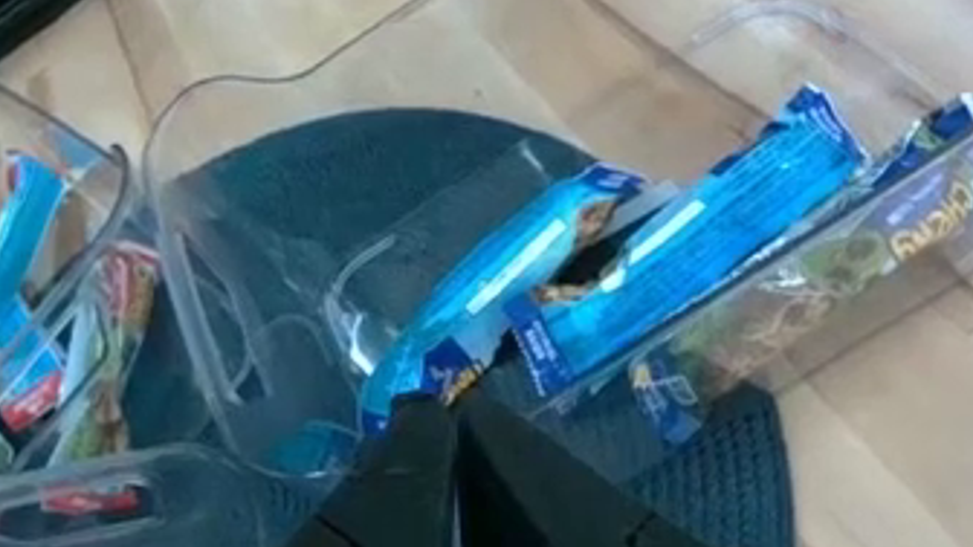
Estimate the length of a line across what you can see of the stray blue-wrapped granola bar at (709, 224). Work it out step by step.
Real size ~ 12.9 cm
Endpoints: (525, 359), (843, 127)
Size in the image = sqrt((843 - 525)**2 + (359 - 127)**2) = 394 px
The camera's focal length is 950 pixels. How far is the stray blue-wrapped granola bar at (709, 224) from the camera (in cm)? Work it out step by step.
Distance = focal length * real size / size in the image = 950 * 12.9 / 394 = 31.1 cm
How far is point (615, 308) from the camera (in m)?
0.301
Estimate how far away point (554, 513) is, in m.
0.076
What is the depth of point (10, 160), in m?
0.488
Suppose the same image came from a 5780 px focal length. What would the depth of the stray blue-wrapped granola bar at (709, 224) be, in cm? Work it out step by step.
Distance = focal length * real size / size in the image = 5780 * 12.9 / 394 = 189.2 cm
